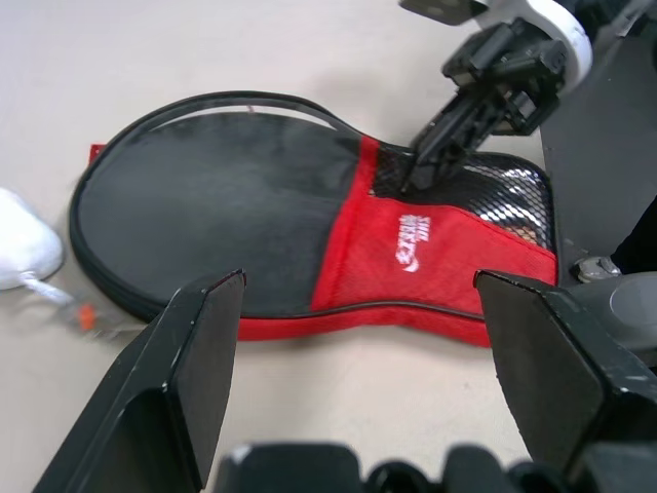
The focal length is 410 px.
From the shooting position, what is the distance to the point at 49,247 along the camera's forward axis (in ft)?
0.682

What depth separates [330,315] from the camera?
8.16 inches

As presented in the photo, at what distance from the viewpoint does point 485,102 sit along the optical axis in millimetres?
219

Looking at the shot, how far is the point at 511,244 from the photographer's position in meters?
0.236

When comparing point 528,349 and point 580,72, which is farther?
point 580,72

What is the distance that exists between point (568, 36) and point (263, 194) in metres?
0.182

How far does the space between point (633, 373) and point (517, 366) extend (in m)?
0.023

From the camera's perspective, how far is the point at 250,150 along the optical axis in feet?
0.872

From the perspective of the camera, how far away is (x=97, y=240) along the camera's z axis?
0.699 ft

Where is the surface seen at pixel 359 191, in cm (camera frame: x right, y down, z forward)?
(2.0, -3.6, 25.1)

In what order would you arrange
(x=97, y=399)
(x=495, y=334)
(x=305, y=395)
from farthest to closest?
1. (x=305, y=395)
2. (x=495, y=334)
3. (x=97, y=399)

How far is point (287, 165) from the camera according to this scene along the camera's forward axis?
26.2 cm

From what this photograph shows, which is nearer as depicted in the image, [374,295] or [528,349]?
[528,349]

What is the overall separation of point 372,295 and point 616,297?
0.173 meters

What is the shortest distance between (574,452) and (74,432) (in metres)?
0.077

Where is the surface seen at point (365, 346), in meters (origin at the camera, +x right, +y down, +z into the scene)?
(0.020, 0.052, 0.218)

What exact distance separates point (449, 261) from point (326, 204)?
0.258 ft

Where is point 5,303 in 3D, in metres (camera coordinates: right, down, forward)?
(-0.172, 0.029, 0.213)

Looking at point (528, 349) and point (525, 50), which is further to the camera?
point (525, 50)

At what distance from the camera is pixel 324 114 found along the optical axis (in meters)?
0.283

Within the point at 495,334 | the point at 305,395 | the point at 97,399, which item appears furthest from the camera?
the point at 305,395

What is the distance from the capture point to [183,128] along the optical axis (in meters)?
0.270

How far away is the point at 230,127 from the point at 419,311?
0.570ft
